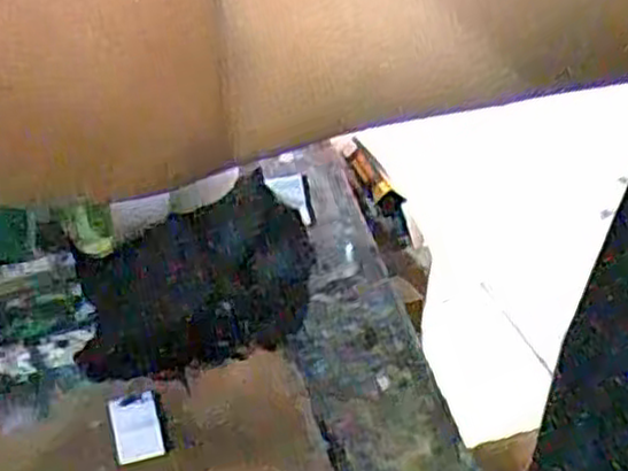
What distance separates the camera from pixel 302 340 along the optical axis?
0.546 m

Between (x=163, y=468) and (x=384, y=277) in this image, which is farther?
(x=384, y=277)

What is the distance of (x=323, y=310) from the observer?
0.562 meters

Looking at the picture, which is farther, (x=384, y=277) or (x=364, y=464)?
(x=384, y=277)

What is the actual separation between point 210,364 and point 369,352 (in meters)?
0.101

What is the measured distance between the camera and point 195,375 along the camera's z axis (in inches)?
20.86

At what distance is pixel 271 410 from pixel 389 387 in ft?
0.246

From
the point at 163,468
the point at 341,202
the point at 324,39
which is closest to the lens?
the point at 324,39

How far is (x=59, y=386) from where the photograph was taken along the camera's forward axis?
53.1 centimetres

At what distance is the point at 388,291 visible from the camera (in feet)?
1.898

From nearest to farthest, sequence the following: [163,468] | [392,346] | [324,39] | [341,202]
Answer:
[324,39] → [163,468] → [392,346] → [341,202]

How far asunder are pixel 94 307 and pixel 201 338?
0.254ft

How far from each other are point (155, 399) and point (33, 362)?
0.088 metres

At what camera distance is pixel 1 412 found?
1.715 ft

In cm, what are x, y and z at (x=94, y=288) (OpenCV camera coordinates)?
(-14.8, 3.6, 57.1)

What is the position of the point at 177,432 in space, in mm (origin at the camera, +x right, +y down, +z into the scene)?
(-82, 119, 511)

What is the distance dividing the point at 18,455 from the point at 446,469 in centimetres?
25.8

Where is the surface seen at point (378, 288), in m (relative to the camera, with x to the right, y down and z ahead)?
(0.043, 0.036, 0.576)

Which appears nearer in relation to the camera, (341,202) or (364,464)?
(364,464)

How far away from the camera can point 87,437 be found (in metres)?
0.521

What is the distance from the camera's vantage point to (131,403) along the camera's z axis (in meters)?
0.513

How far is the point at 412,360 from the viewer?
0.544 meters

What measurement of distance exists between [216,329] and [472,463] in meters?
0.179
